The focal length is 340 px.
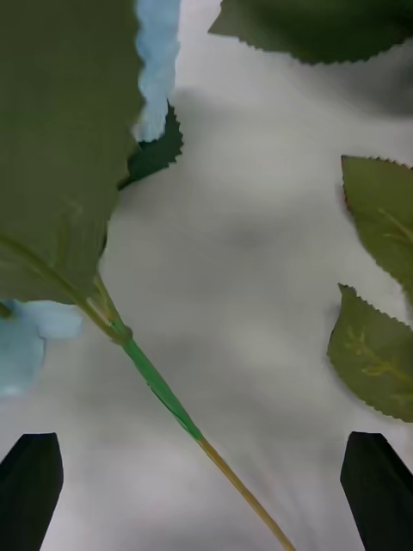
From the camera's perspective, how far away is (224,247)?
0.140m

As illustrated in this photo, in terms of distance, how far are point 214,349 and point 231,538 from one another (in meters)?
0.071

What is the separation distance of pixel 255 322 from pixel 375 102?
11.3 cm

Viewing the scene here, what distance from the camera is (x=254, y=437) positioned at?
132 millimetres

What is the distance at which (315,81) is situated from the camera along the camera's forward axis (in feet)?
0.493

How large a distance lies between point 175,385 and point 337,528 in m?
0.084

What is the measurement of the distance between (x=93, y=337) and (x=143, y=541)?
0.079 metres

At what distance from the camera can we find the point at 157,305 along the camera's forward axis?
0.136 meters

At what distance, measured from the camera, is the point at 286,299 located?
0.455ft

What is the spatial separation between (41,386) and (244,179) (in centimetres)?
11.7

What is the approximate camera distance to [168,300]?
137mm

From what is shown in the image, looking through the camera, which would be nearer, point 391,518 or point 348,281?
point 391,518

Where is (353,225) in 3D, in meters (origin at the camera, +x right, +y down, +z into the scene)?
(0.063, -0.021, 0.143)

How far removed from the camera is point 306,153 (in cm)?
14.6

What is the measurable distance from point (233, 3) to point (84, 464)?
0.674 feet

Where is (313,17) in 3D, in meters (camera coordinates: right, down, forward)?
(0.048, -0.114, 0.148)

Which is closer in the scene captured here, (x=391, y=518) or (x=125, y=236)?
(x=391, y=518)

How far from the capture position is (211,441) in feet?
0.430

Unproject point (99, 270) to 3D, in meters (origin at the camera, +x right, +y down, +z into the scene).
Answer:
(-0.043, -0.002, 0.137)

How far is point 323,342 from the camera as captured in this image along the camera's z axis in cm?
13.7
